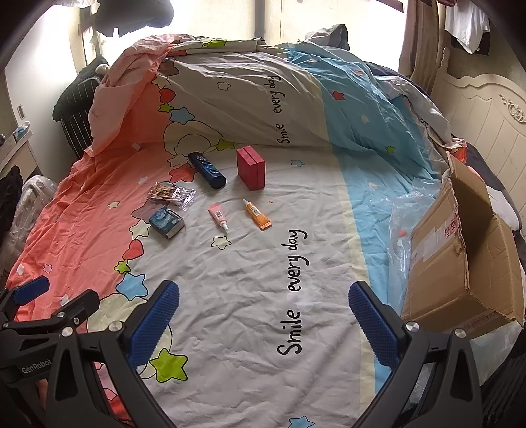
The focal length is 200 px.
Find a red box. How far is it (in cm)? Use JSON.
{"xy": [251, 168], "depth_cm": 37.6}
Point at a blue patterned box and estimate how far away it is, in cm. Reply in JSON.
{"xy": [167, 223], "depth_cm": 33.9}
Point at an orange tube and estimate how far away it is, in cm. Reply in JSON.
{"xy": [257, 215], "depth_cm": 37.0}
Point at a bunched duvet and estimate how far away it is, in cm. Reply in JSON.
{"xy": [250, 99], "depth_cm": 43.4}
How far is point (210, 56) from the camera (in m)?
0.425
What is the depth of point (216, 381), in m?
0.209
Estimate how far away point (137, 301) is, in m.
0.269
